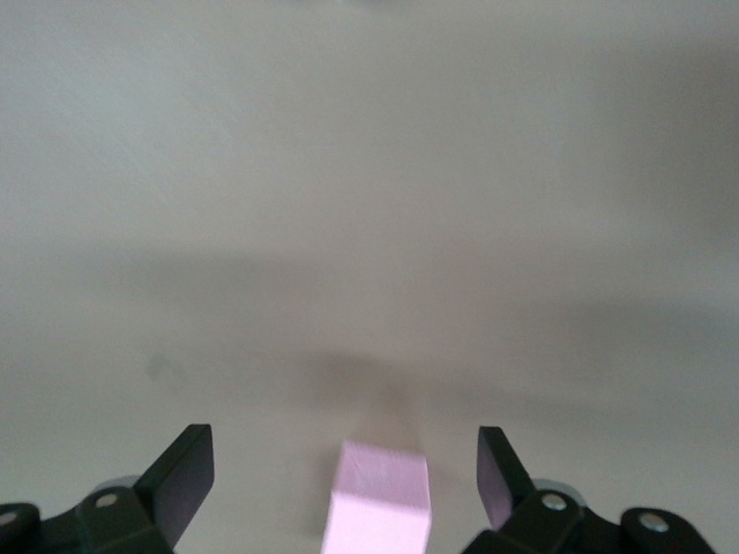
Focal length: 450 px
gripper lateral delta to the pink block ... 1.5 centimeters right
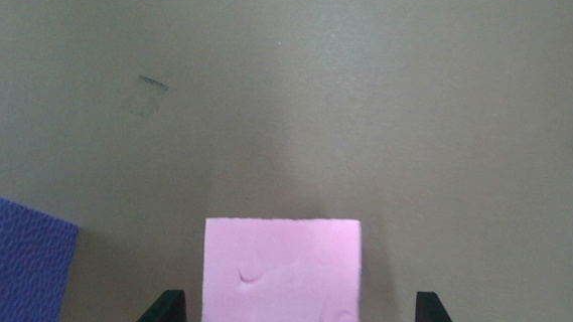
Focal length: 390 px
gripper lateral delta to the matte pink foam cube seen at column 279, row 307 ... 0.6 centimeters left
